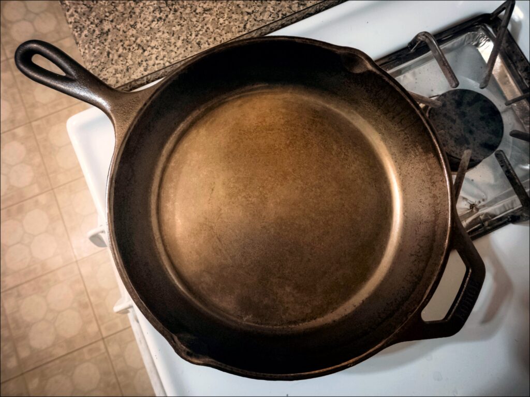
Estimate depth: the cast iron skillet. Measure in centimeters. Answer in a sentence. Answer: From the lens, the cast iron skillet is about 42 centimetres away.
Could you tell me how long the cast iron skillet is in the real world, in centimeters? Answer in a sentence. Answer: Lengthwise, the cast iron skillet comes in at around 51 centimetres.
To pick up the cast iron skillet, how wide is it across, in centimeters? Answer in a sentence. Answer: Measured across, the cast iron skillet comes to 35 centimetres.
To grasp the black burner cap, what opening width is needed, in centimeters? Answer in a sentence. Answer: Measured across, the black burner cap comes to 7 centimetres.
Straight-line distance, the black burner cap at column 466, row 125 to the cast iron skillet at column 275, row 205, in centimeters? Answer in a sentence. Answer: The real-world distance between the black burner cap at column 466, row 125 and the cast iron skillet at column 275, row 205 is approximately 19 centimetres.
